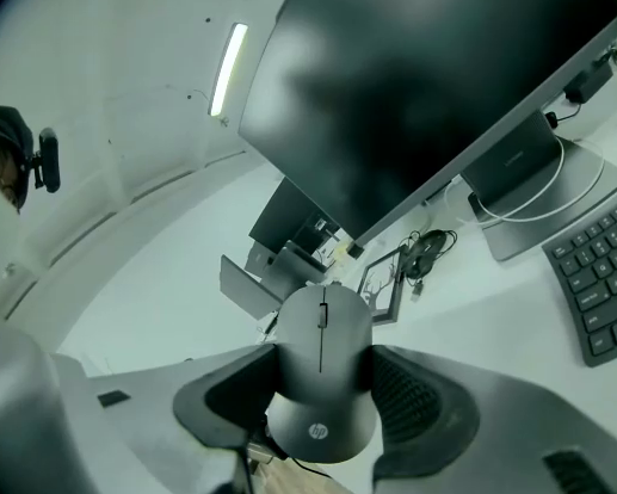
### How far is the dark grey mouse located at [322, 371] away from the surface at [211, 226] in cm? Use a full sentence.
The 3D distance between the dark grey mouse located at [322, 371] and the surface at [211, 226] comes to 276.7 centimeters.

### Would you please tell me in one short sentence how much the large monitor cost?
I'm afraid the photo can't tell me the monitor's price.

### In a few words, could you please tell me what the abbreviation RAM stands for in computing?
Random access memory

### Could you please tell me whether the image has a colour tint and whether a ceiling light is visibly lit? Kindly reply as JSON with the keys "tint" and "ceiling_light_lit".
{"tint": "greenish", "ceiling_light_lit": true}

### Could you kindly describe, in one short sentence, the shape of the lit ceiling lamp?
The lit ceiling lamp is a long, narrow rectangle.

### I'm wondering how far the surface at [215, 233] is from the surface at [430, 284]. Answer in cm. Use a full sentence.
Taking depth into account, the surface at [430, 284] and the surface at [215, 233] are 263.3 centimeters apart.

